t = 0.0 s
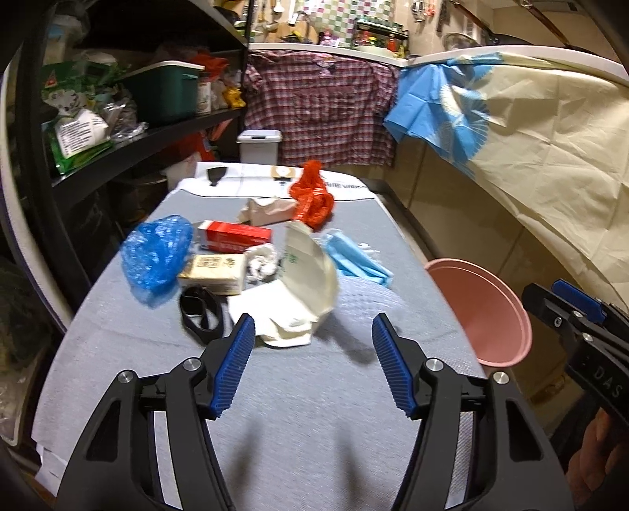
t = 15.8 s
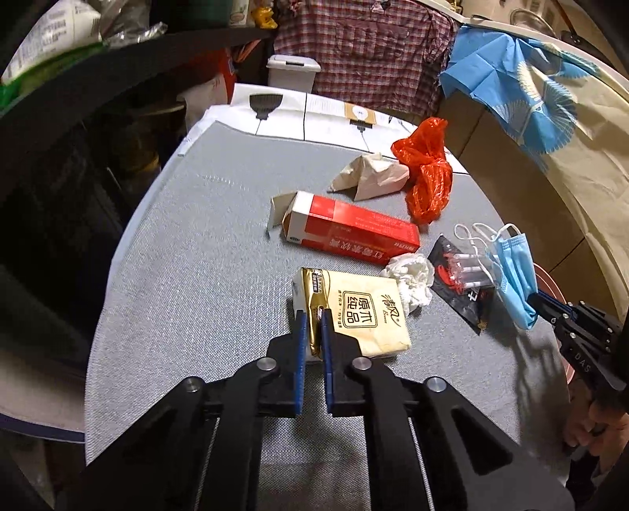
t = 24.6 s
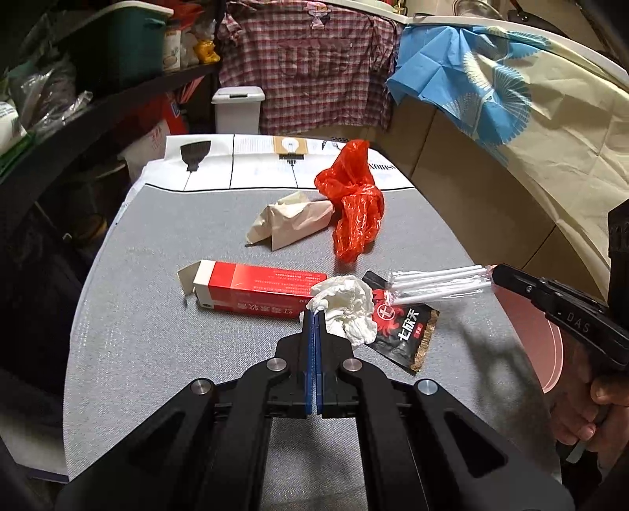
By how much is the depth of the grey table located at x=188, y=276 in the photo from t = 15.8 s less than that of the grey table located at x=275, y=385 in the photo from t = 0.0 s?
0.030 m
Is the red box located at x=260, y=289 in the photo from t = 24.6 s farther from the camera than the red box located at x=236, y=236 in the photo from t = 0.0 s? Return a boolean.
False
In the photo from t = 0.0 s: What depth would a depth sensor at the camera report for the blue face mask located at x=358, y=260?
Approx. 0.290 m
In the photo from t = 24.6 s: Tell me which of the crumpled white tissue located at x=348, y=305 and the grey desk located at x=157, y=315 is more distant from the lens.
The grey desk
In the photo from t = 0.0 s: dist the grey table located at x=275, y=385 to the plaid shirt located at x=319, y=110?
Approx. 1.230 m
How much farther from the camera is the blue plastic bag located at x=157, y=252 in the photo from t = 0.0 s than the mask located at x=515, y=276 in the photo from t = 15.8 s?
0.078 m
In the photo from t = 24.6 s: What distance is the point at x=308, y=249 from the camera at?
Approx. 0.256 m
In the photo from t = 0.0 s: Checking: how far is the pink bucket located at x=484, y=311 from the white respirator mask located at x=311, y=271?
Approx. 0.421 m
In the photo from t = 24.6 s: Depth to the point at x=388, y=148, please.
Approx. 1.058 m
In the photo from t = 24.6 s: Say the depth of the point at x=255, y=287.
Approx. 0.175 m
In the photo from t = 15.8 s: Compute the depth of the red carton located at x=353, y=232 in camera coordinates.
Approx. 0.180 m
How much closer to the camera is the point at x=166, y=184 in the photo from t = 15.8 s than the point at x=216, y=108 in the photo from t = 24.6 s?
0.507 m
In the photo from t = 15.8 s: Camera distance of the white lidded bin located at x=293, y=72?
Approx. 0.668 m
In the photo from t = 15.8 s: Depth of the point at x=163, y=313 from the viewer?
Approx. 0.133 m
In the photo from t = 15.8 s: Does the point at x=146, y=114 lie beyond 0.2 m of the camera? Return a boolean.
True
